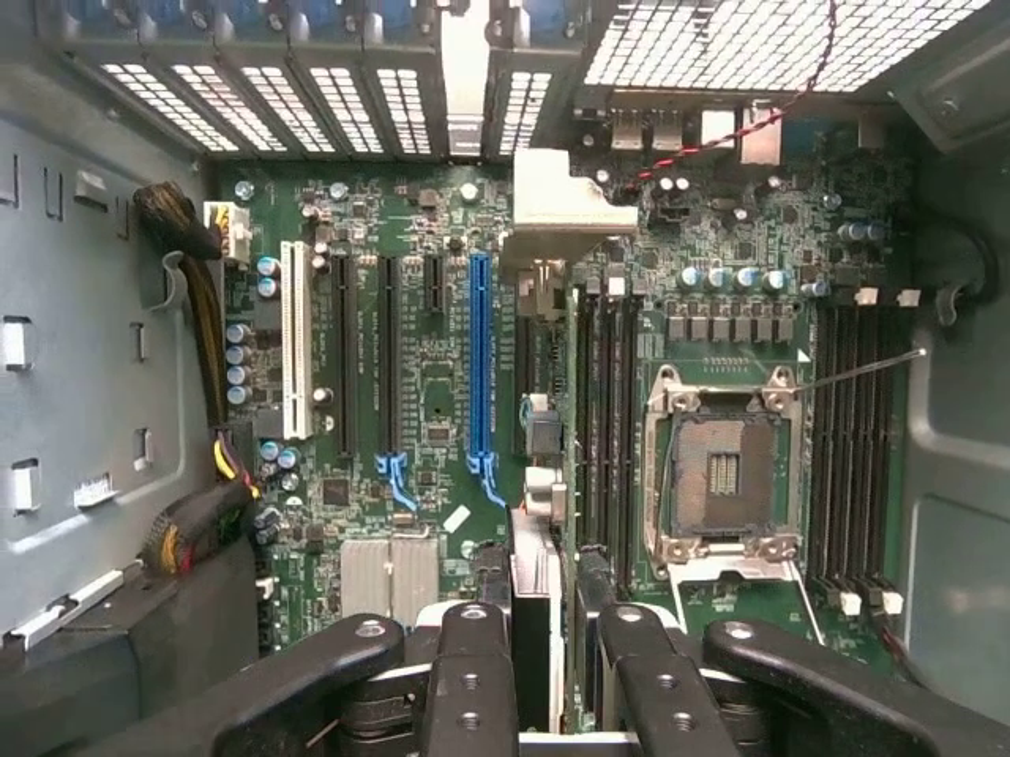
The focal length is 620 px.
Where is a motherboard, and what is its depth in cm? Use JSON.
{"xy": [407, 395], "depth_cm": 28.5}
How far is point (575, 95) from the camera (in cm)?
24.9
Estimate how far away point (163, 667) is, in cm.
18.6
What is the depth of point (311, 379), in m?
0.281
